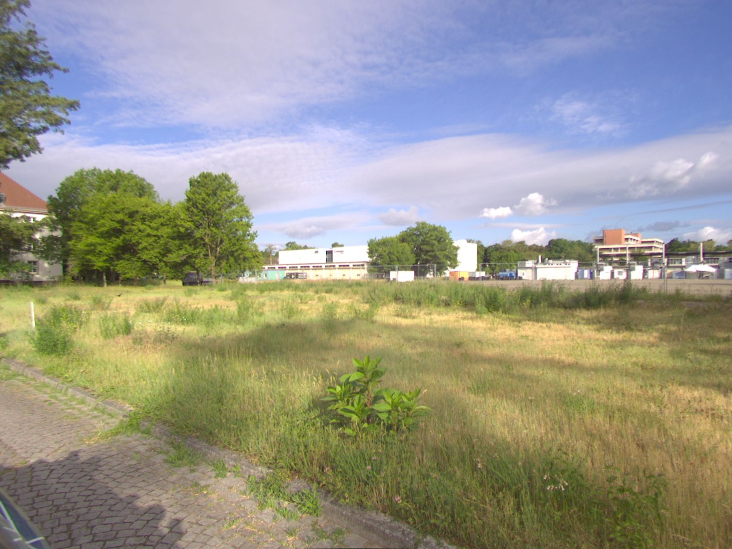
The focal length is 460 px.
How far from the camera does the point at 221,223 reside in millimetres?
43415

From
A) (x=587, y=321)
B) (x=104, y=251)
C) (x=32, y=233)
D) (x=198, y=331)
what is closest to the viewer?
(x=198, y=331)

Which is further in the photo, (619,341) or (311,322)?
(311,322)

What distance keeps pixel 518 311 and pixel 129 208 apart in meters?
50.0

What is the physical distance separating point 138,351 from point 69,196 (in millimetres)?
72086

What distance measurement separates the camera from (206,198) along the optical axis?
43338mm

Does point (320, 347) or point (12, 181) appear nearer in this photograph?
point (320, 347)

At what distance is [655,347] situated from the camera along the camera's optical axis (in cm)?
859

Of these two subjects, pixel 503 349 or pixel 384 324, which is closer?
pixel 503 349

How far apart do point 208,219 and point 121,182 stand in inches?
1358

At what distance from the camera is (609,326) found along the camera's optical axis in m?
11.7

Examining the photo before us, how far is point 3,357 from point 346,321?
8.32 metres

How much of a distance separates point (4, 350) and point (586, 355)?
11.1 m

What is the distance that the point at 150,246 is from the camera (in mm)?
50069

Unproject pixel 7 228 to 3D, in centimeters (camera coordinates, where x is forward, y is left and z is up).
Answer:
(3868, 3077, 378)

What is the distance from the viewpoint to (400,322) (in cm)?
1411

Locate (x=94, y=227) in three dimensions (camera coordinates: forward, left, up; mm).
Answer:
(53182, 31932, 5351)

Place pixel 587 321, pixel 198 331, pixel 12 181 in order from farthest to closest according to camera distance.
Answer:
pixel 12 181
pixel 587 321
pixel 198 331

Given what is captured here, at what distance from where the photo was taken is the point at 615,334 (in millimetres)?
10596

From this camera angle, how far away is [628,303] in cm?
1369

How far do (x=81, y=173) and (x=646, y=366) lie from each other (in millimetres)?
79857

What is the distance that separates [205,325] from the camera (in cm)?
1223

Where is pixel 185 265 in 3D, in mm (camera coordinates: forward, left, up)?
(45032, 17946, 912)
